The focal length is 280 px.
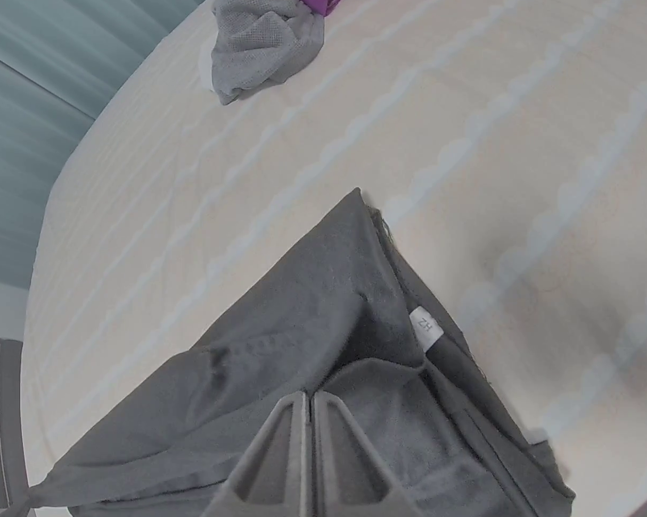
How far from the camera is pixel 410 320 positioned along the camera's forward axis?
0.147 metres

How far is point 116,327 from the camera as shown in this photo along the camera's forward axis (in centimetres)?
29.0

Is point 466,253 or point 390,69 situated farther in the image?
point 390,69

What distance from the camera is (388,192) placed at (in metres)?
0.186

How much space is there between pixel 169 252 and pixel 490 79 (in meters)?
0.345

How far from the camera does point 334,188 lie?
20.6 centimetres

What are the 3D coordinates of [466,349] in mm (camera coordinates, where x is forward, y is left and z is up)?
(138, -78, -49)

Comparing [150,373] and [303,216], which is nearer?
[303,216]

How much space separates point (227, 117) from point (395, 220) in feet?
0.848

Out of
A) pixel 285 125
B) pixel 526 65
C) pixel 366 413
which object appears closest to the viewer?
pixel 366 413

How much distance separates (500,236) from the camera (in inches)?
5.79

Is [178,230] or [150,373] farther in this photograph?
[178,230]

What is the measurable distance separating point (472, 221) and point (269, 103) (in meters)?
0.243

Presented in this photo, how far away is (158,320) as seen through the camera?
25.4 cm

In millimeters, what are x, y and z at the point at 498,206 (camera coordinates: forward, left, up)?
(152, -107, 31)

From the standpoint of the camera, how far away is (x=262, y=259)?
8.49 inches

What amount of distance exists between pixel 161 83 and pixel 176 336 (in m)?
0.616

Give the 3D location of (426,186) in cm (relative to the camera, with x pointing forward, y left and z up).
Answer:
(17.6, -6.9, 4.7)

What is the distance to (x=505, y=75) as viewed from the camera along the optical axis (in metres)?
0.168

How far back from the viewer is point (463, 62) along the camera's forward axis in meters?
0.188

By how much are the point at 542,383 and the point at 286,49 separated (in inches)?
13.96

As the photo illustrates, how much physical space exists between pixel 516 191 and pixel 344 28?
278 mm

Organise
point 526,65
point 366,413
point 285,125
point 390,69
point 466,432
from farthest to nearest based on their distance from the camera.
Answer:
point 285,125
point 390,69
point 526,65
point 366,413
point 466,432
